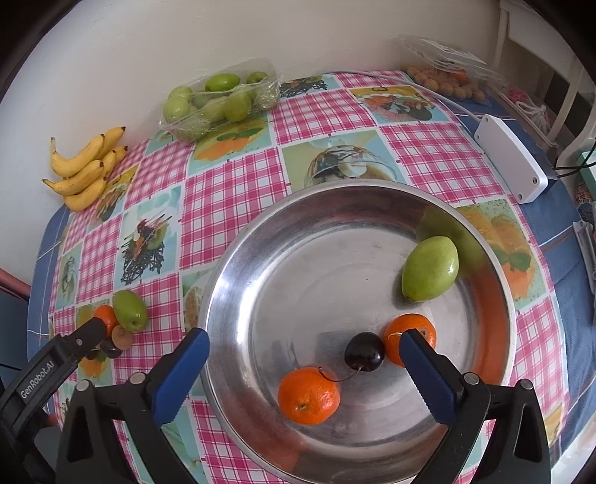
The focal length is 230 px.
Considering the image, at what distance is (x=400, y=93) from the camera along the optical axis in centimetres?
26.1

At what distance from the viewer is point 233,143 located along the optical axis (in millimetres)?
259

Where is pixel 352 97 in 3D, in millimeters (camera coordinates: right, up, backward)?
(74, 244, -268)

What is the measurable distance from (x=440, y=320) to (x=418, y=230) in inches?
3.00

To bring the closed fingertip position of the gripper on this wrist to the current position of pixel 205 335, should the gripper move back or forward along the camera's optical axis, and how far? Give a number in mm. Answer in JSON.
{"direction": "back", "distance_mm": 28}

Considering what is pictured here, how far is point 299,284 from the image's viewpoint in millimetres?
182

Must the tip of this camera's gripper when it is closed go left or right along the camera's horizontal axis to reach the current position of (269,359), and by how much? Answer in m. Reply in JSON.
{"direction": "left", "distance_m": 0.026}

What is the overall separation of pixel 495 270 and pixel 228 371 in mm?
214

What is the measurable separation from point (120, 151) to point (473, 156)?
1.968 ft

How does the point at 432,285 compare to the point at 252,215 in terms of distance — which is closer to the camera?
the point at 432,285

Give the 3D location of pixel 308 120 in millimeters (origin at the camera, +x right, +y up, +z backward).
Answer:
(8, 182, -253)

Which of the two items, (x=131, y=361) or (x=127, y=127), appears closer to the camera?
(x=131, y=361)

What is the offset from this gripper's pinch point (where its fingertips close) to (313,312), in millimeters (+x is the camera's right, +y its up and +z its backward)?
(7, -2, -44)

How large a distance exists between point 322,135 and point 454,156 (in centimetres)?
16.1

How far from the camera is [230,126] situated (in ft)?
0.93

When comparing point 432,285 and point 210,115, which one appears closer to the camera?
point 432,285

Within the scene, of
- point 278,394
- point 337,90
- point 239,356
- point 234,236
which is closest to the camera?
point 278,394

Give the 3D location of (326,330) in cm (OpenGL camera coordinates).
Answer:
(1.8, -5.1, -16.7)

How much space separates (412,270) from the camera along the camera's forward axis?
143mm

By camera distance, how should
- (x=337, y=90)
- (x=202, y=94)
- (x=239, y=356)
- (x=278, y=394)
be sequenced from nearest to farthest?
(x=278, y=394), (x=239, y=356), (x=202, y=94), (x=337, y=90)

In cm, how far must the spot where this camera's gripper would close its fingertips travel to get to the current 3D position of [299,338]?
4.4

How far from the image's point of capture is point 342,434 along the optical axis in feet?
0.44

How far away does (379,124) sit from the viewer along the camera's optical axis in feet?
0.77

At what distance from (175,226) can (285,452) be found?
0.24 meters

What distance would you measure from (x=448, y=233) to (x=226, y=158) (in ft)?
0.83

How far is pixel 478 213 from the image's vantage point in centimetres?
17.6

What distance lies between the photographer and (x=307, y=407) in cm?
11.8
